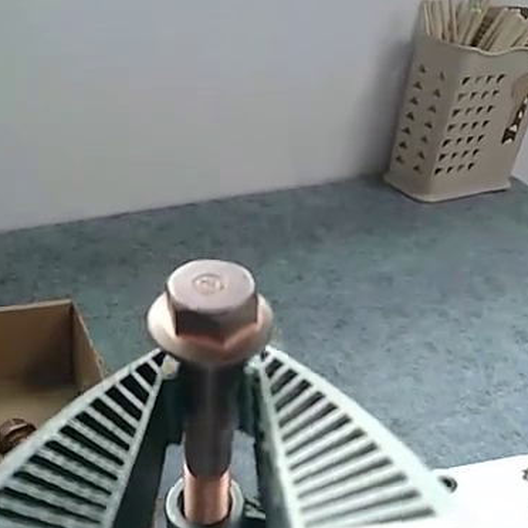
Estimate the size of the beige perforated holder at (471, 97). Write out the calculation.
Real size: about 15.1 cm
Opposite edges: (451, 197), (484, 51)
Size in the image = sqrt((484 - 451)^2 + (197 - 51)^2) = 150 px
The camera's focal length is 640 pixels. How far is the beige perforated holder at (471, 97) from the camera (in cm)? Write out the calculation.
Depth = focal length * real size / size in the image = 640 * 15.1 / 150 = 64.4 cm
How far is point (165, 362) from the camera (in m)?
0.12
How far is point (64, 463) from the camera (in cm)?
9.5
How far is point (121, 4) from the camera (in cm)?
47.0
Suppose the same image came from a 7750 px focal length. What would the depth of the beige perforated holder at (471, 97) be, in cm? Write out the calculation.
Depth = focal length * real size / size in the image = 7750 * 15.1 / 150 = 780.2 cm
